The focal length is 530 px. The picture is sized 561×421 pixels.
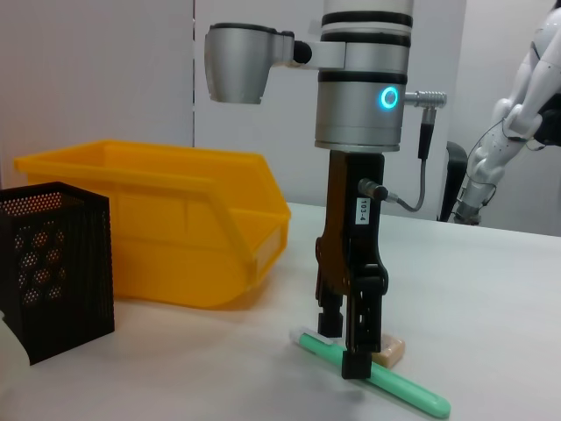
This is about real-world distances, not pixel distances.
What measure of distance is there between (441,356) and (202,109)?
58.2cm

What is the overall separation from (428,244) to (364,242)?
369mm

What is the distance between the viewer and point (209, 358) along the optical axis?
1.296 ft

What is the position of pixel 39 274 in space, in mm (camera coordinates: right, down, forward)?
(-159, 42, 365)

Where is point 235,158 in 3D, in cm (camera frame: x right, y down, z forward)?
(-4.0, -5.6, 54.6)

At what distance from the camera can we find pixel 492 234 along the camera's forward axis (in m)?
0.722

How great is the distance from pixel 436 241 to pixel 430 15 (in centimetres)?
32.5

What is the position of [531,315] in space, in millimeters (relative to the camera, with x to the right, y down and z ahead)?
(234, 94, 492)

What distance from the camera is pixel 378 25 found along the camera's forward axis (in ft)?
0.941

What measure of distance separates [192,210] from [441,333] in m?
0.230

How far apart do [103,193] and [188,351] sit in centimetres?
15.2

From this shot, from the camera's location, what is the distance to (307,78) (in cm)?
81.7

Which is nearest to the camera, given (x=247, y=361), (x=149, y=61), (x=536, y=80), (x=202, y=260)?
(x=247, y=361)

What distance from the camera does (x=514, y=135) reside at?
5.736 ft

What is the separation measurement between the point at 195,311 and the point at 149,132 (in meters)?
0.366

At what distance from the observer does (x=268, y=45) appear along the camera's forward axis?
0.282 m

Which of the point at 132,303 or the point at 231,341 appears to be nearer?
the point at 231,341

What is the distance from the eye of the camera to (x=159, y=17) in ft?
2.418

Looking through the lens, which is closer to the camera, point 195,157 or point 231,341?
point 231,341

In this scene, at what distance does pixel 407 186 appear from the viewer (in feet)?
2.740

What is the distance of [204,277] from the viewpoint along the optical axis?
0.453 meters

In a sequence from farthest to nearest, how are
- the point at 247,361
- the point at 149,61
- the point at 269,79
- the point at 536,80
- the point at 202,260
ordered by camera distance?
the point at 536,80
the point at 269,79
the point at 149,61
the point at 202,260
the point at 247,361

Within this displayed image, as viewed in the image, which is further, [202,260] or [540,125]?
[540,125]
